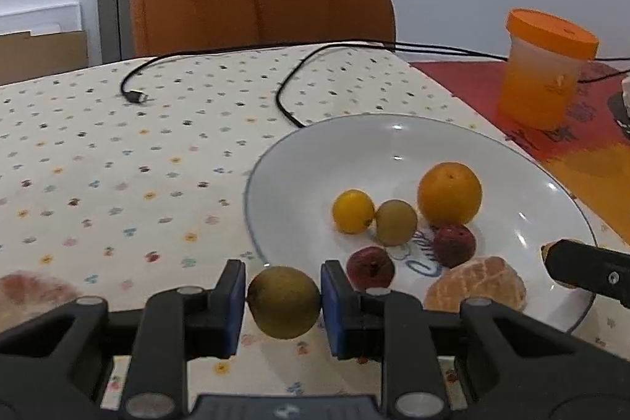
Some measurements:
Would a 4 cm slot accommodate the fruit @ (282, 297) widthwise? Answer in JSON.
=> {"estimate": true}
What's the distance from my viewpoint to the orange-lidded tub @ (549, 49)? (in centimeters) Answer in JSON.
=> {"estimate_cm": 37.6}
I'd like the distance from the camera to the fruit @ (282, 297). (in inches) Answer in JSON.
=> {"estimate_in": 5.0}
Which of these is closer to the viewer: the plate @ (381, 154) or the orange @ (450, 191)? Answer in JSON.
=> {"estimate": "orange"}
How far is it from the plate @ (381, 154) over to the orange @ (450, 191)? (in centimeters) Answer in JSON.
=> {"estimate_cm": 6.8}
